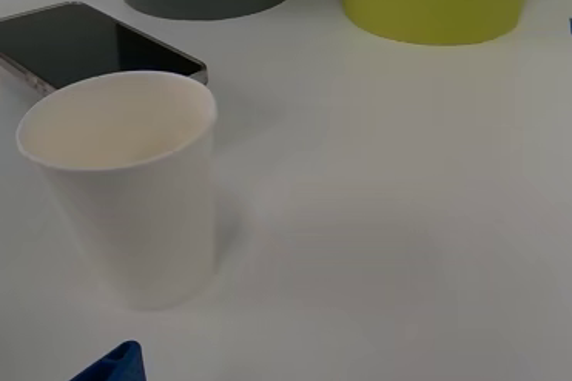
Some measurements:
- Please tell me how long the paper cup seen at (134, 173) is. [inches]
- ~3.8 in
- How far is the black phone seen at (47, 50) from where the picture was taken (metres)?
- ~0.374 m
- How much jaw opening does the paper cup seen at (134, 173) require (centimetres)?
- ~6.3 cm
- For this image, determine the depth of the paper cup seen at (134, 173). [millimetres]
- ~207 mm
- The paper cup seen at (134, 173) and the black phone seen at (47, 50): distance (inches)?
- ~8.6 in
